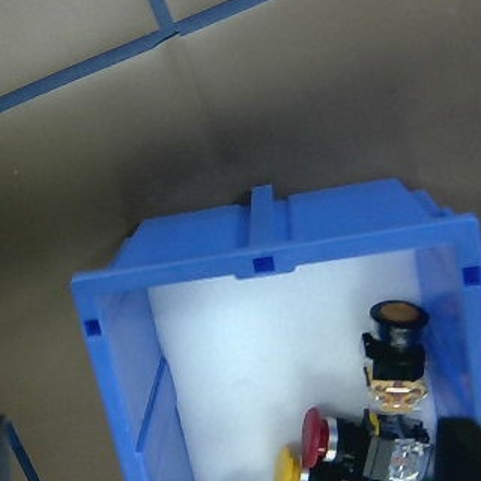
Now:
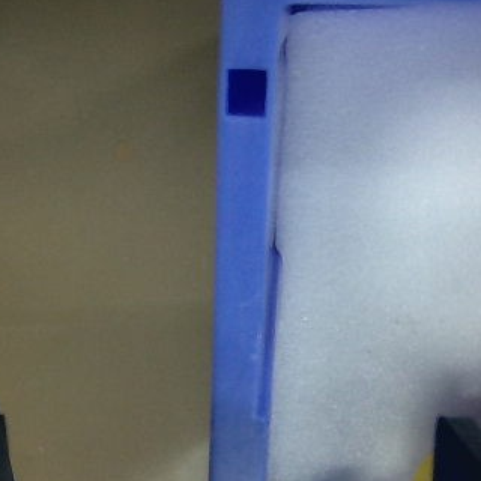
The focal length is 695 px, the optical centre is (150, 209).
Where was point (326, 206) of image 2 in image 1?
[185, 324]
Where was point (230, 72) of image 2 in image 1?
[84, 322]
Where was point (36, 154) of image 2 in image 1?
[23, 320]
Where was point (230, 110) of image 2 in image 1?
[88, 334]
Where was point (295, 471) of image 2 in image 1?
[211, 477]
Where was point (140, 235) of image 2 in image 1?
hidden
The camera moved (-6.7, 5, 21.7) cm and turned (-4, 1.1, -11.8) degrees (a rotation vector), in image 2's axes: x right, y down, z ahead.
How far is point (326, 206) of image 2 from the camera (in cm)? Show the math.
Same point in image 1: (185, 324)
Lens distortion: small
Corrected for the turn = (185, 324) rotated by (4, -1.1, 11.8) degrees = (152, 278)
Shift in x = 152 − 326 = -174 px
Pixels from centre = 152 − 150 = 2 px
Depth = (focal length × move right − pixels from centre × move ahead) / shift = (695 × (-6.7) − 2 × 21.7) / (-174) = (-4656.5 − 43.4) / (-174) = -4699.9 / (-174) = 27.0 cm
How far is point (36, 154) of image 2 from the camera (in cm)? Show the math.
Same point in image 1: (23, 320)
Lens distortion: small
Corrected for the turn = (23, 320) rotated by (4, -1.1, 11.8) degrees = (-5, 242)
Shift in y = 242 − 154 = 88 px
Pixels from centre = 242 − 209 = 33 px
Depth = (focal length × move down − pixels from centre × move ahead) / shift = (695 × 5 − 33 × 21.7) / 88 = (3475 − 716.1) / 88 = 2758.9 / 88 = 31.4 cm
